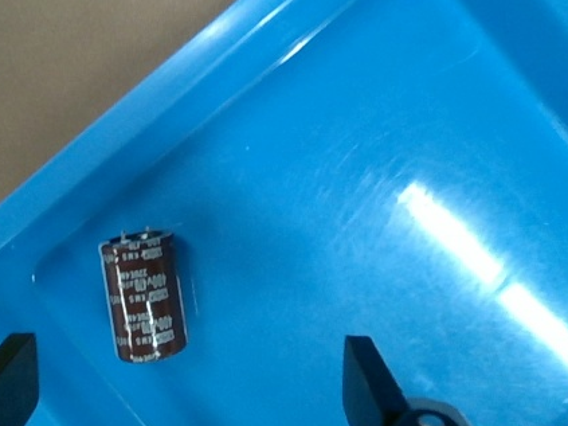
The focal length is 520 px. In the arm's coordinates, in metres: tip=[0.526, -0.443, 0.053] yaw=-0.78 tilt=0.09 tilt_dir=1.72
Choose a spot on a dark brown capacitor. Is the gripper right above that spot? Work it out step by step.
Dark brown capacitor: at (143, 285)
Going straight down, the gripper lands at: (209, 308)
Gap right in the image ≈ -0.022 m
Gap up in the image ≈ 0.018 m
Image right, in the arm's axes = (cos(yaw), sin(yaw)) = (cos(-0.78), sin(-0.78)) = (0.711, -0.703)
Image up, in the arm's axes = (-sin(yaw), cos(yaw)) = (0.703, 0.711)
Move = gap right · image right + gap up · image up = -0.022 · (0.711, -0.703) + 0.018 · (0.703, 0.711) = (-0.003, 0.028) m
Goal = tip + move = (0.526, -0.443) + (-0.003, 0.028) = (0.523, -0.415) m
Length of the move = √((-0.003)² + 0.028²) = 0.028 m
Lined up (within 0.02 m)? 0.028 ≥ 0.02, so no
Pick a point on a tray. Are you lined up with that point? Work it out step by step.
Tray: at (394, 151)
Going straight down, the gripper lands at: (209, 308)
Gap right in the image ≈ 0.077 m
Gap up in the image ≈ 0.065 m
Image right, in the arm's axes = (cos(yaw), sin(yaw)) = (cos(-0.78), sin(-0.78)) = (0.711, -0.703)
Image up, in the arm's axes = (-sin(yaw), cos(yaw)) = (0.703, 0.711)
Move = gap right · image right + gap up · image up = 0.077 · (0.711, -0.703) + 0.065 · (0.703, 0.711) = (0.100, -0.008) m
Goal = tip + move = (0.526, -0.443) + (0.100, -0.008) = (0.626, -0.451) m
Length of the move = √(0.100² + (-0.008)²) = 0.100 m
Lined up (within 0.02 m)? 0.100 ≥ 0.02, so no
